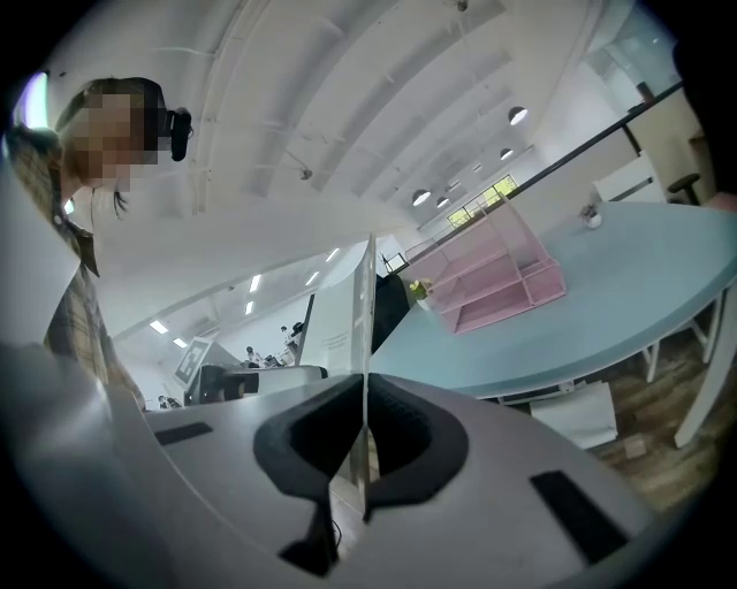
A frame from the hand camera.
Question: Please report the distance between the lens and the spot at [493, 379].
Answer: ~24.9 centimetres

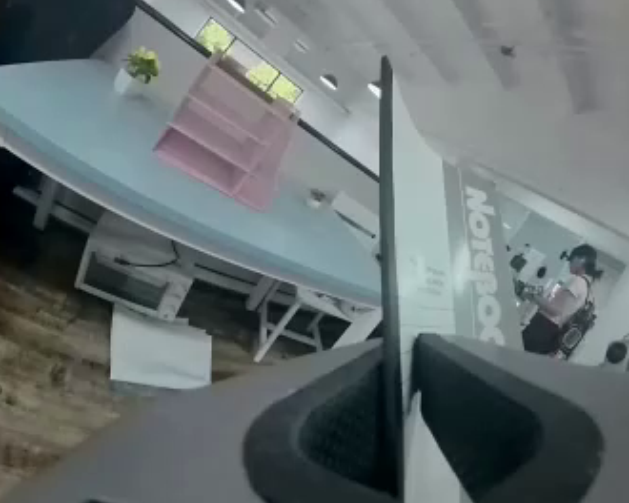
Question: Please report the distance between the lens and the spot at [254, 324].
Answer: ~156.7 centimetres

